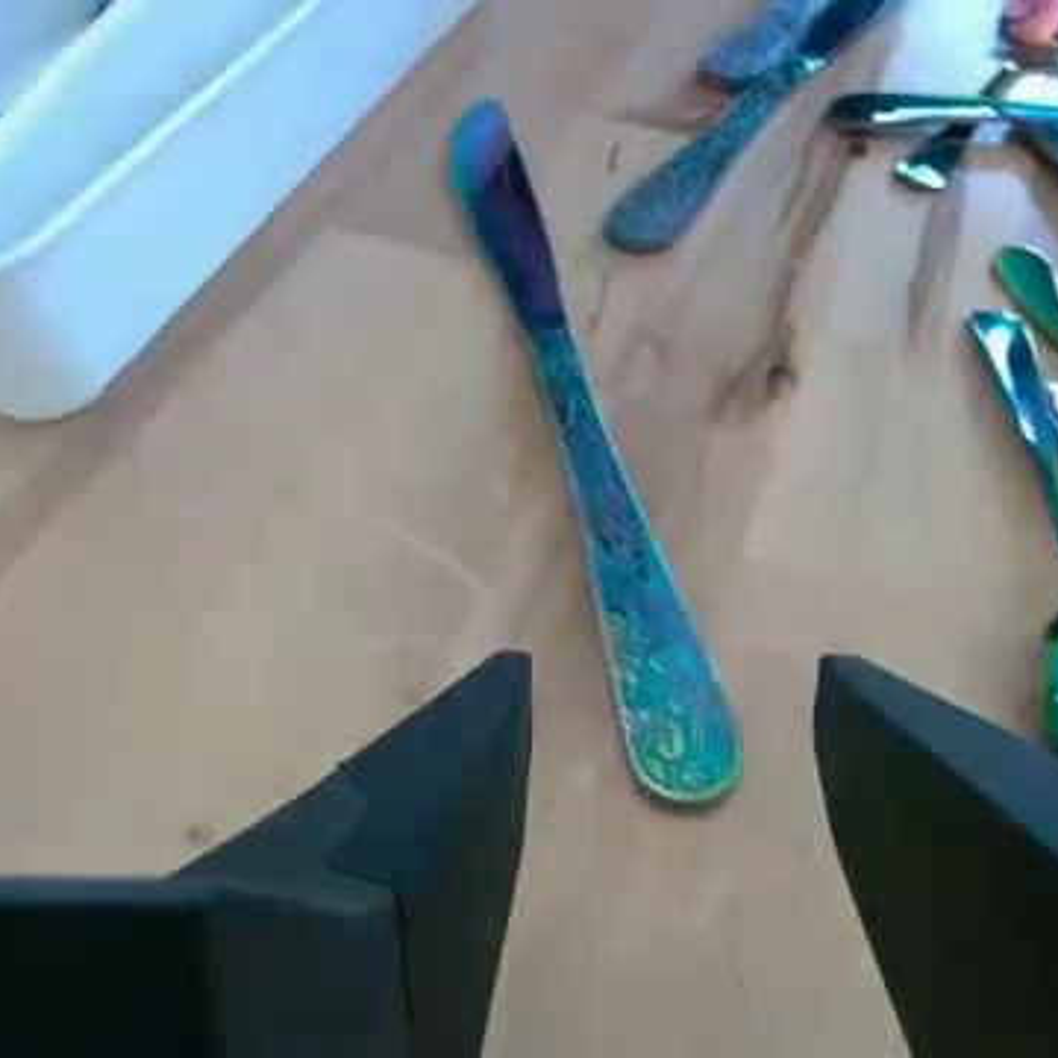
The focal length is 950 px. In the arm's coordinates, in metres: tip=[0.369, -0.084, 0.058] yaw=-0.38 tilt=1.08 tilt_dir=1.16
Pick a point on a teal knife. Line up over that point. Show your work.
Teal knife: pixel (571, 409)
Where the gripper would land: (608, 885)
Gap right in the picture ≈ -0.006 m
Gap up in the picture ≈ 0.102 m
Picture right, in the arm's axes = (cos(yaw), sin(yaw)) = (cos(-0.38), sin(-0.38)) = (0.929, -0.371)
Picture up, in the arm's axes = (-sin(yaw), cos(yaw)) = (0.371, 0.929)
Move = gap right × picture right + gap up × picture up = -0.006 × (0.929, -0.371) + 0.102 × (0.371, 0.929) = (0.032, 0.097) m
New position = tip + move = (0.369, -0.084) + (0.032, 0.097) = (0.401, 0.013) m
Distance to move = √(0.032² + 0.097²) = 0.102 m
Lined up to begin with (within 0.02 m)? 0.102 ≥ 0.02, so no
